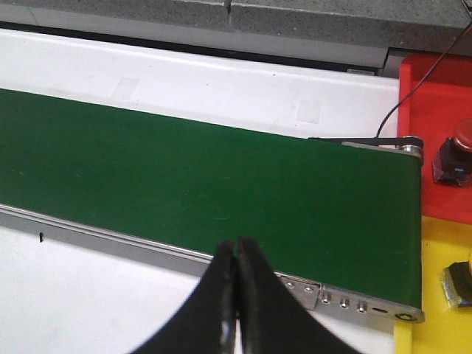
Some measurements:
Estimate the camera's range to the red button @ (x=462, y=129).
1) 176 millimetres
2) 368 millimetres
3) 121 millimetres
4) 254 millimetres
Answer: 2) 368 millimetres
Which direction, left or right, aligns the end effector with the red button @ (x=462, y=129)?
1) right
2) left
Answer: 1) right
